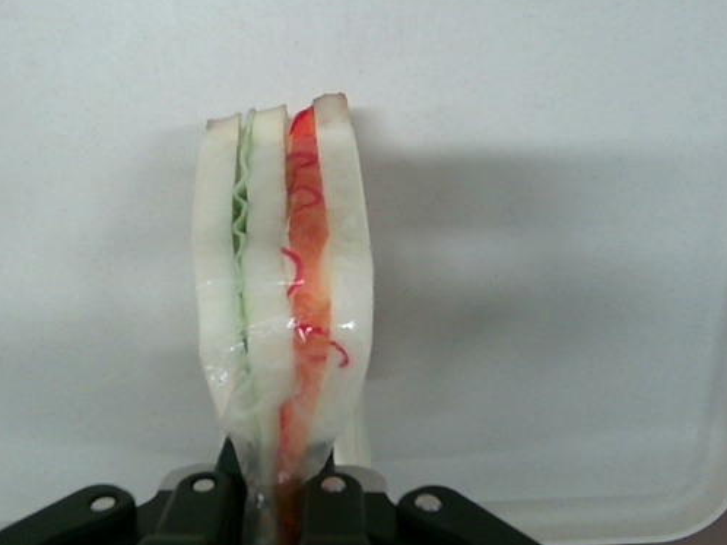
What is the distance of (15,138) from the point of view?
0.203 m

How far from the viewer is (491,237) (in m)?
0.229

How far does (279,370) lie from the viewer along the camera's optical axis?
13.8cm

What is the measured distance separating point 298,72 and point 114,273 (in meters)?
0.109

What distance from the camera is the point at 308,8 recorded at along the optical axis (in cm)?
19.6

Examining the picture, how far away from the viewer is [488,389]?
25.3 centimetres

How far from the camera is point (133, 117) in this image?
8.03 inches

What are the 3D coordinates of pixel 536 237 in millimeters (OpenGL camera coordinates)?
(69, 14, -231)

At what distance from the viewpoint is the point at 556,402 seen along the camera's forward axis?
10.15 inches

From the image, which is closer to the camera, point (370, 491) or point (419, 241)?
point (370, 491)

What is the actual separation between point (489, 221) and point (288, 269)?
108 millimetres

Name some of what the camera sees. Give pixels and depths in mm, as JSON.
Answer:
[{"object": "tray", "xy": [558, 119], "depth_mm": 215}, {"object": "sandwich", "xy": [279, 297], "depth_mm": 144}]

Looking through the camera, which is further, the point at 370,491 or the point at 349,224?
the point at 349,224

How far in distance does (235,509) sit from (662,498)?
24.0cm

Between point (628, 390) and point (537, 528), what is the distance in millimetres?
80

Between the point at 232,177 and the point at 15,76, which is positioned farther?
the point at 15,76

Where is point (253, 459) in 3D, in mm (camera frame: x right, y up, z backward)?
(-26, -44, -134)

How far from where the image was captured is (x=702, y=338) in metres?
0.252
